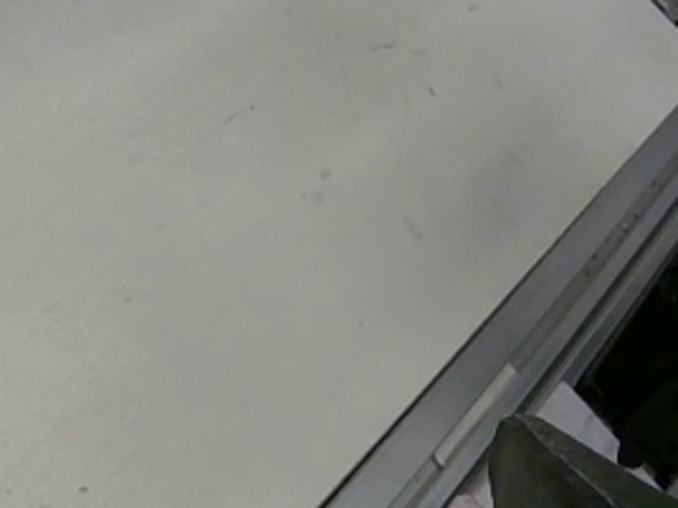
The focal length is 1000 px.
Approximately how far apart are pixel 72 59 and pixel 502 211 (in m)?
0.235

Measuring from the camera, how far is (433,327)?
48.0cm

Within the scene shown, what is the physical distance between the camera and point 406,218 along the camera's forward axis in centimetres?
50.4

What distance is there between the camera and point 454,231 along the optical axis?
1.693 feet

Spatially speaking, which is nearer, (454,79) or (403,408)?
(403,408)

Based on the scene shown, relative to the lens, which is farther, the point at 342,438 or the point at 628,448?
the point at 628,448

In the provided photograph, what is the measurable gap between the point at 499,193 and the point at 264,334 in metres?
0.177

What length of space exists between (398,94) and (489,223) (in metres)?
0.085

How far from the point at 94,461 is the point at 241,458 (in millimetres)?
61

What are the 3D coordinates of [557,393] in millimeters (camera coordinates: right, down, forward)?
(106, 68, 491)

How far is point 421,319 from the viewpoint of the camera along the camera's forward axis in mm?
479

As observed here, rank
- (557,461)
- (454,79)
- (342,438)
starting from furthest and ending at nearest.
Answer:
(454,79)
(342,438)
(557,461)

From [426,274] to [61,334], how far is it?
187 millimetres

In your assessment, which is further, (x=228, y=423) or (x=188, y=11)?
(x=188, y=11)

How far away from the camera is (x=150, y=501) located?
37.3 centimetres

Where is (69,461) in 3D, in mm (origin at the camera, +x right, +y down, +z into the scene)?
(-102, 79, 365)

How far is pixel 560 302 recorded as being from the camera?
20.99 inches

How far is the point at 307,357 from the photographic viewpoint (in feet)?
1.436

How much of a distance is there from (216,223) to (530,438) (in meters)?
0.329

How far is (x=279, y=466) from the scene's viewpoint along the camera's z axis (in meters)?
0.406

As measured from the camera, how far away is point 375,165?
0.512 meters

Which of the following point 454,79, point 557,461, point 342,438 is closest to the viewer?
point 557,461

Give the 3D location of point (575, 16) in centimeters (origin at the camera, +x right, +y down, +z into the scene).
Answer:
(14.9, -15.0, 65.7)
